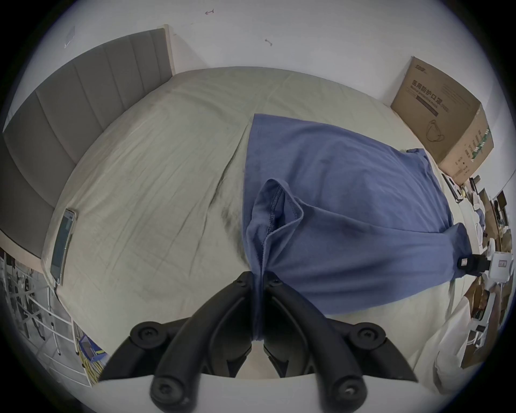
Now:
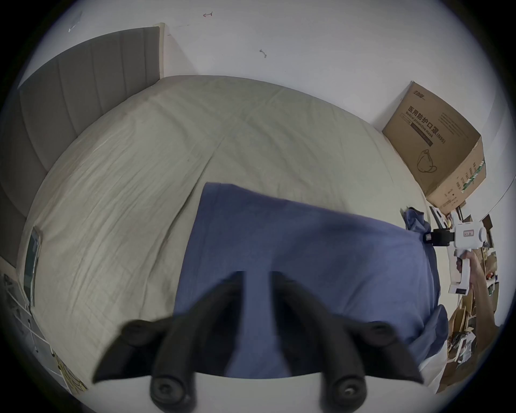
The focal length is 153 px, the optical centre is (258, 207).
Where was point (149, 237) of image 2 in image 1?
[205, 180]
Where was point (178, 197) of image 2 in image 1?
[227, 152]
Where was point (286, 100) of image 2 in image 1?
[298, 82]
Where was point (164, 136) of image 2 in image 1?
[200, 114]
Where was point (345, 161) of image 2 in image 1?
[357, 127]
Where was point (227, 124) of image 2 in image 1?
[253, 102]
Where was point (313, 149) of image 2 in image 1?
[328, 118]
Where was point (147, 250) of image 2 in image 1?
[205, 190]
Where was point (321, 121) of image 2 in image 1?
[331, 98]
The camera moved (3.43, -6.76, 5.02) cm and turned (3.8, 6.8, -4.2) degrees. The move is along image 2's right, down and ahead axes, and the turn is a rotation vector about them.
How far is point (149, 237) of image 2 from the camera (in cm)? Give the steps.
In image 1: (205, 180)
Lens distortion: too large to triangulate
Depth by eye ≈ 15.4 cm
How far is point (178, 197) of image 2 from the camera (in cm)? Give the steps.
In image 1: (227, 152)
Lens distortion: too large to triangulate
Depth by eye ≈ 19.1 cm
